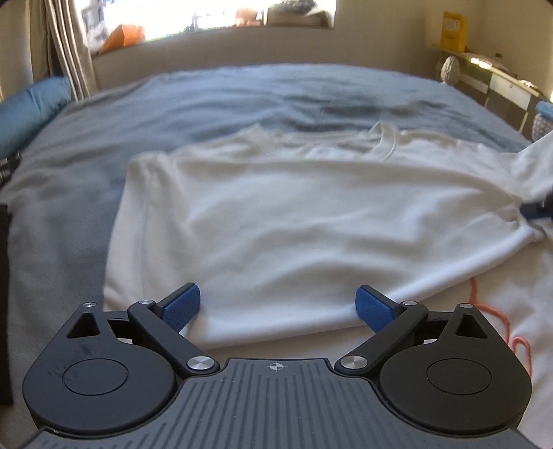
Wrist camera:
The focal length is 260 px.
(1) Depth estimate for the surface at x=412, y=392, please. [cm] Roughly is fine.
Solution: 5
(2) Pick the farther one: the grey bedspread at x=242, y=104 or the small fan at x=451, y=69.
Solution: small fan
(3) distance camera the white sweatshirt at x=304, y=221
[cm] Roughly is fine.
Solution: 20
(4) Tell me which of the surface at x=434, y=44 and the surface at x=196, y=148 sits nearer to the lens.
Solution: surface at x=196, y=148
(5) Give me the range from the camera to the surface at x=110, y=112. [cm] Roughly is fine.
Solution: 45
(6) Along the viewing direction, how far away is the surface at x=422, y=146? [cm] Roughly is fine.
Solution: 31
